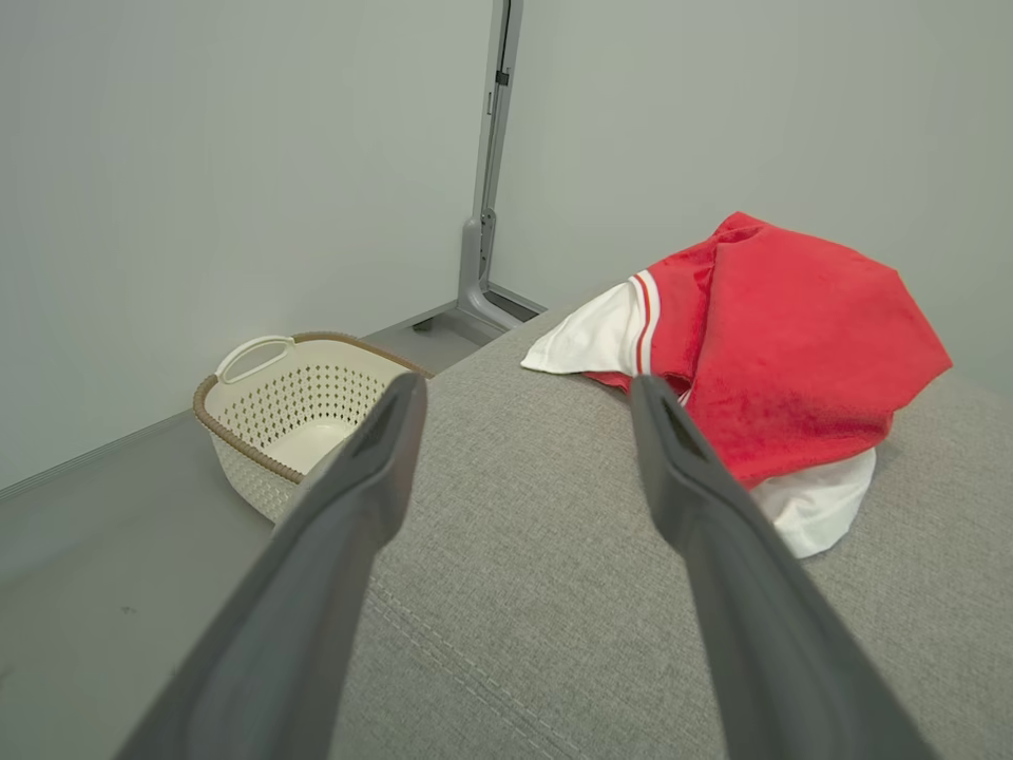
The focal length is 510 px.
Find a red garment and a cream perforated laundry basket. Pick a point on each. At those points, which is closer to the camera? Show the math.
Red garment: at (796, 341), depth ≈ 26.6 cm
Cream perforated laundry basket: at (281, 410), depth ≈ 72.7 cm
Depths: 26.6 < 72.7
Closer to the camera: red garment
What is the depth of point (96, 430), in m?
0.579
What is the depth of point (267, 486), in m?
0.547
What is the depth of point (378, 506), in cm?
7.8
